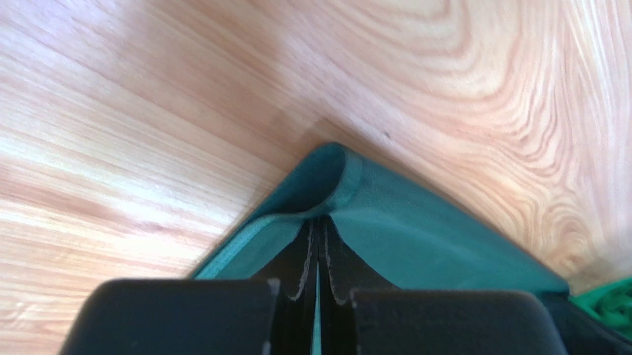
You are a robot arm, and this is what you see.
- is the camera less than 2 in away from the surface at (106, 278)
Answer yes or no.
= no
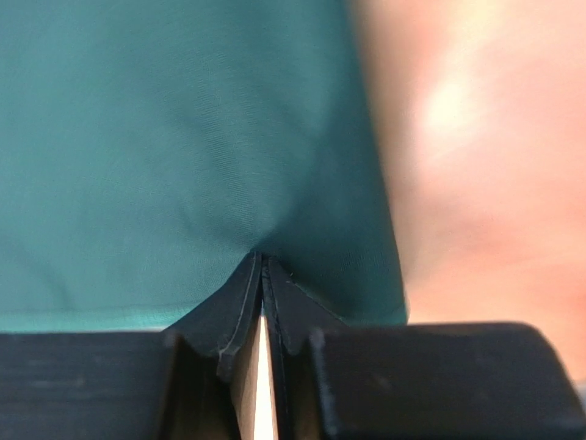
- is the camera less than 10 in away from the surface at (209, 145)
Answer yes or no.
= yes
